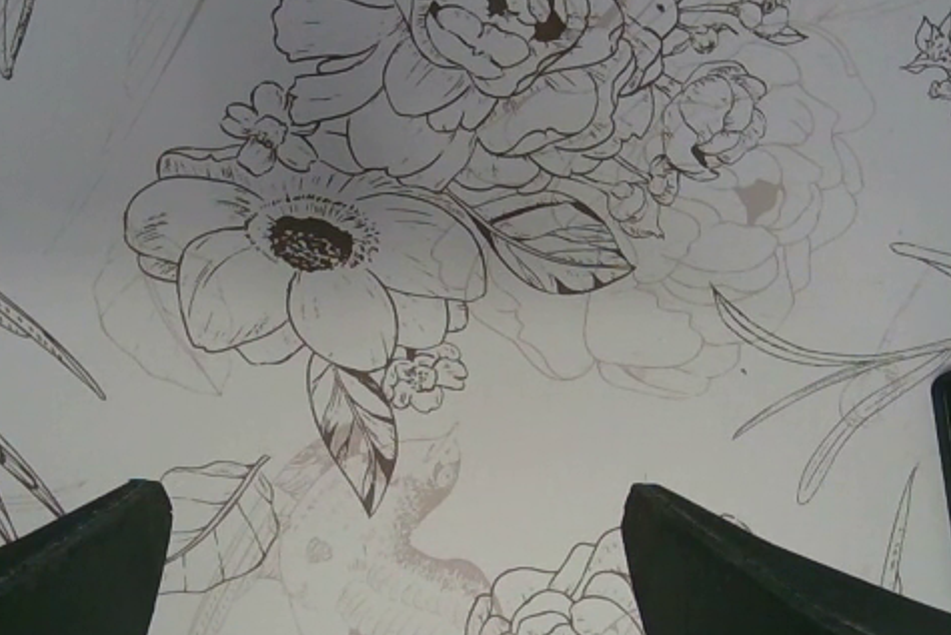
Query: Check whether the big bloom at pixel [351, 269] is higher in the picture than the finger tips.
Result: Yes.
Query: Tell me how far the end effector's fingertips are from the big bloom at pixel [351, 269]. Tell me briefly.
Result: The big bloom at pixel [351, 269] lies roughly 0.09 m from the fingertips.
